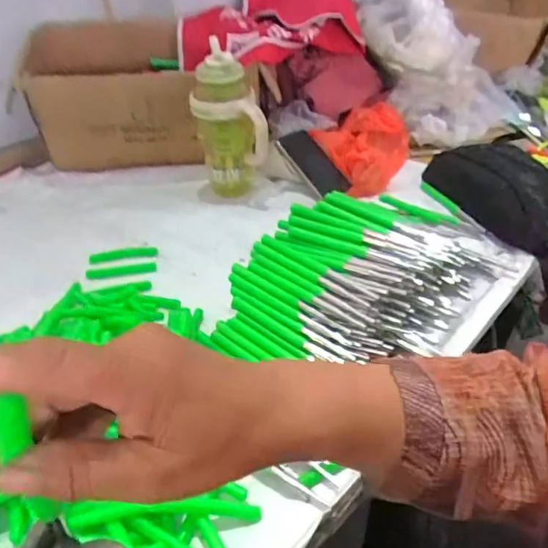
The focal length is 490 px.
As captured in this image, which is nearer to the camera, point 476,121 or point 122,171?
point 122,171

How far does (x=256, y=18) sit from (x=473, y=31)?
1.751ft

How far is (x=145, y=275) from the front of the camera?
75.5 cm

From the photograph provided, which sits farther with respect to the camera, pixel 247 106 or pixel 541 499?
pixel 247 106

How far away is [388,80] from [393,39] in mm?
84

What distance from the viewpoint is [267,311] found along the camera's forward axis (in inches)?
23.24

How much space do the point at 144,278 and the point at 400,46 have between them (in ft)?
2.336

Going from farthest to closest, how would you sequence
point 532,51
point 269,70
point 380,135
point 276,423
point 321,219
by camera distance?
point 532,51 > point 380,135 > point 269,70 > point 321,219 > point 276,423

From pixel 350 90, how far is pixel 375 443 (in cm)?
93.1

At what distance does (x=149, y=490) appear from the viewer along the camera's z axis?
202mm

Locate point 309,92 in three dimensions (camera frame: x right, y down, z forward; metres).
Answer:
(0.072, -0.364, 0.979)

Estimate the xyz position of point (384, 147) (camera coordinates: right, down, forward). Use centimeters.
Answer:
(23.9, -27.2, 105.2)

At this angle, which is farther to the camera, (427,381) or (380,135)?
(380,135)

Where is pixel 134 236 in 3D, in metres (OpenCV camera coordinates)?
(-0.234, -0.062, 0.820)

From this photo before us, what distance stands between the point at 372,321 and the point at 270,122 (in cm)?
52.2

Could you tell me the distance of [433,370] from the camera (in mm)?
293

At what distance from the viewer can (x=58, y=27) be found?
2.917ft

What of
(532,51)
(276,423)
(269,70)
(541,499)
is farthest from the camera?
(532,51)

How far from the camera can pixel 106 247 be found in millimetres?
819

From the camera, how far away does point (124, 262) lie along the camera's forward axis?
766mm

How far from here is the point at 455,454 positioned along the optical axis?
273mm

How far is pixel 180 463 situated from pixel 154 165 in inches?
32.96

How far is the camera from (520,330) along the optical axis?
1.244 m
